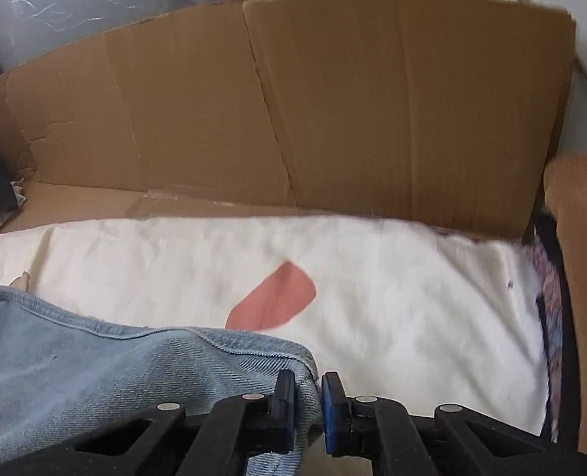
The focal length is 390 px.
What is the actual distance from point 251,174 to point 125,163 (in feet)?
0.622

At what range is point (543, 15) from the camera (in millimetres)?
159

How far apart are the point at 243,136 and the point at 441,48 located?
0.195 m

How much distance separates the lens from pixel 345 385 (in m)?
0.211

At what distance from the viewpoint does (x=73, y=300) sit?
1.007ft

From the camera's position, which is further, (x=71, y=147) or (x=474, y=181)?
(x=71, y=147)

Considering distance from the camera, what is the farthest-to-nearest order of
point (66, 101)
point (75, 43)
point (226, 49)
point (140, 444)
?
1. point (66, 101)
2. point (75, 43)
3. point (226, 49)
4. point (140, 444)

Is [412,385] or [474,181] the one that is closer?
[412,385]

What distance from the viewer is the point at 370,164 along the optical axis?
0.303 metres

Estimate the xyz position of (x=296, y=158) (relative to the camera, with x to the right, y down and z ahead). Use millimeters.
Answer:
(2, -69, 334)

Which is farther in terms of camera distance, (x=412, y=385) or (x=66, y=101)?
(x=66, y=101)

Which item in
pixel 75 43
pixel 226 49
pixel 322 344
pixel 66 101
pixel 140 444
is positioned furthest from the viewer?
pixel 66 101

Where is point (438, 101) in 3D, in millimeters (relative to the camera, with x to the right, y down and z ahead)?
(95, -94, 238)

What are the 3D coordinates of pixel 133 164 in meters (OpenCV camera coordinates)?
(-0.195, -0.094, 0.444)

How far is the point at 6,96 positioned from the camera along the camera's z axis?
18.92 inches

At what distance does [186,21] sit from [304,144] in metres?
0.155

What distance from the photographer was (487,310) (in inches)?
8.83

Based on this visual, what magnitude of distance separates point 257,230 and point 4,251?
0.339 meters

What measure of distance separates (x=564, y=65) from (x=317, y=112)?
0.182 metres

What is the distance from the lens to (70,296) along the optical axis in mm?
312

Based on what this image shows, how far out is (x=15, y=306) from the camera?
9.83 inches

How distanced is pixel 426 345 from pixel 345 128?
0.170 meters

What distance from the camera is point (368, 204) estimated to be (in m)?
0.331
